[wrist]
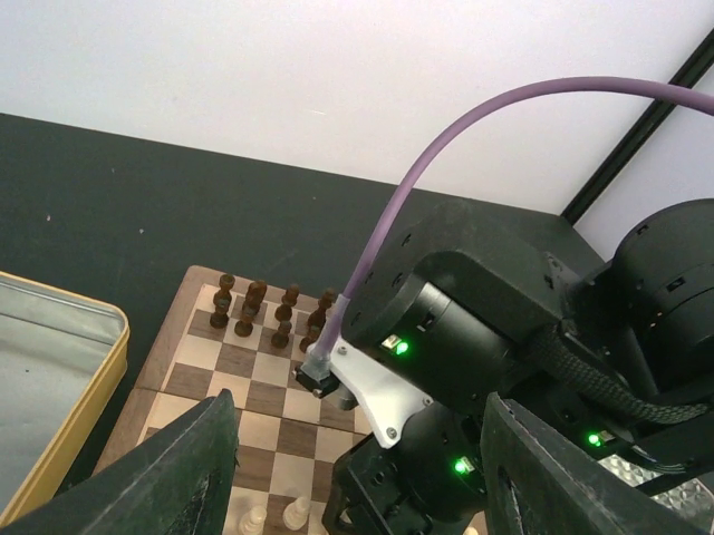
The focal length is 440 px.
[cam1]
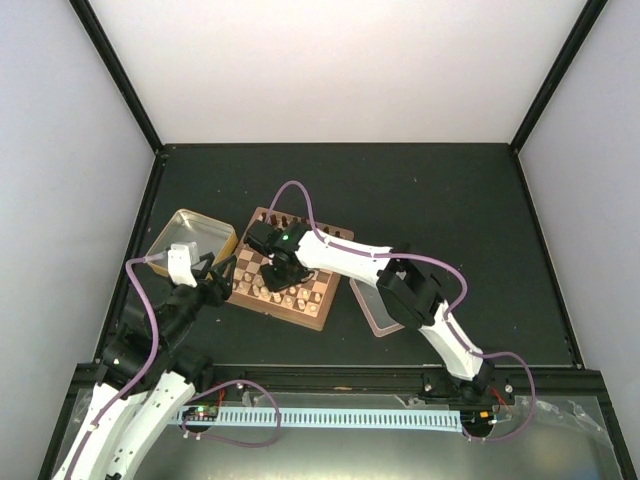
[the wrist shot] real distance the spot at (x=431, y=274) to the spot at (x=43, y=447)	30.3 centimetres
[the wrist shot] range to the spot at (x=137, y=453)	6.5 centimetres
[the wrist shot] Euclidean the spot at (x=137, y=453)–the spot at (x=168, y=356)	31.0 centimetres
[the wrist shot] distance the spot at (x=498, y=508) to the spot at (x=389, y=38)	65.5 centimetres
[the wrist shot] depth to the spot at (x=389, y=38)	61.9 centimetres
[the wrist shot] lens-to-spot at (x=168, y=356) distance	34.9 centimetres
